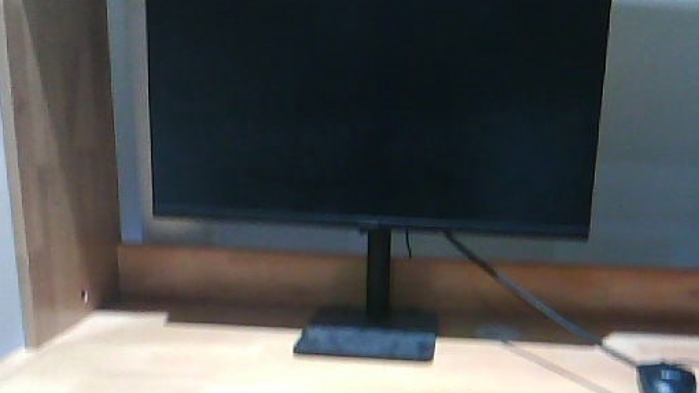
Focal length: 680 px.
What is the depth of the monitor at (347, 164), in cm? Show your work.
True size: about 53.8 cm
Edge pixels: (151, 164), (595, 164)
Size in the image = 595 - 151 = 444 px
Distance from the camera = focal length * true size / size in the image = 680 * 53.8 / 444 = 82.4 cm
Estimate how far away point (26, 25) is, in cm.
72.5
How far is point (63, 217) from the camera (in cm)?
82.0
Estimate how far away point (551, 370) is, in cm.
83.4
